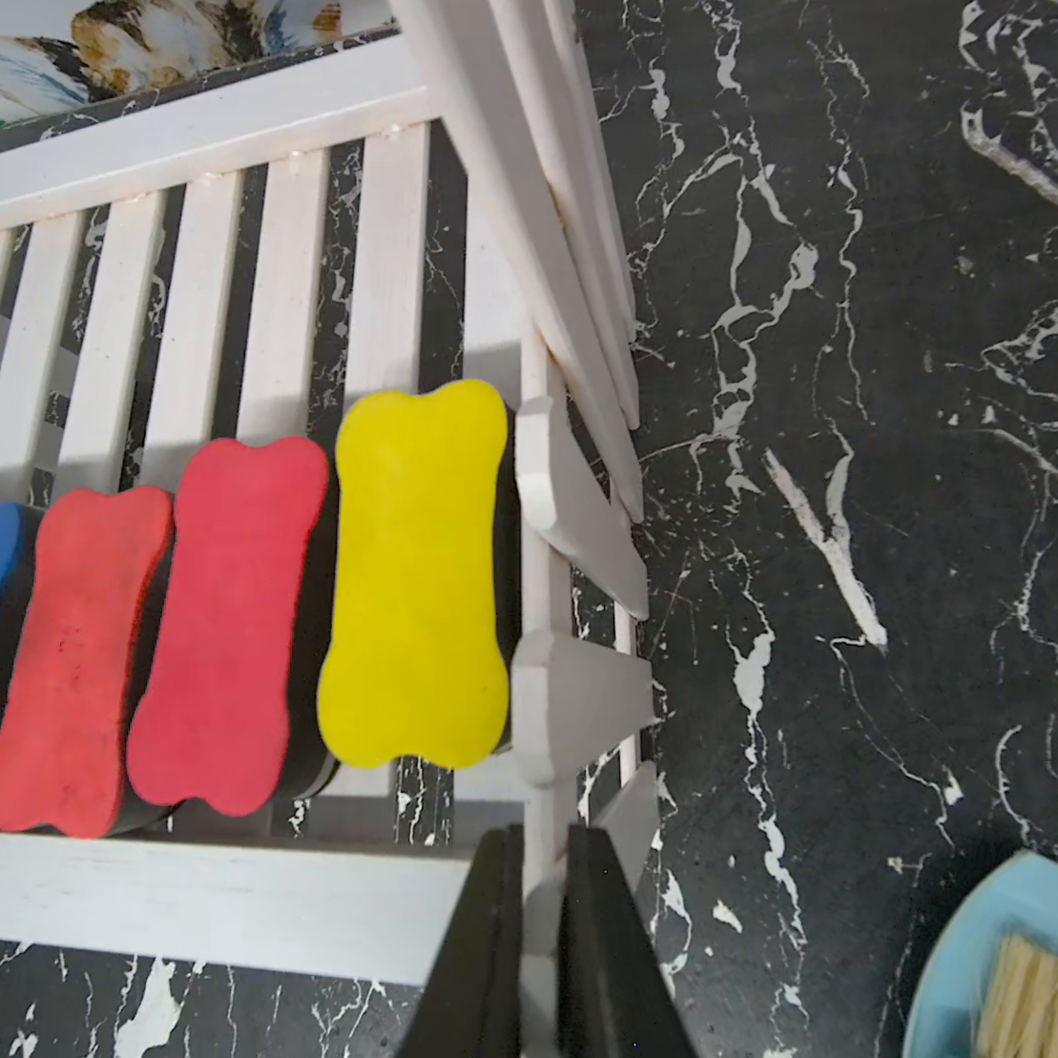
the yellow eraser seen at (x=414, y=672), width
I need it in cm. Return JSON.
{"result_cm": 3.3}
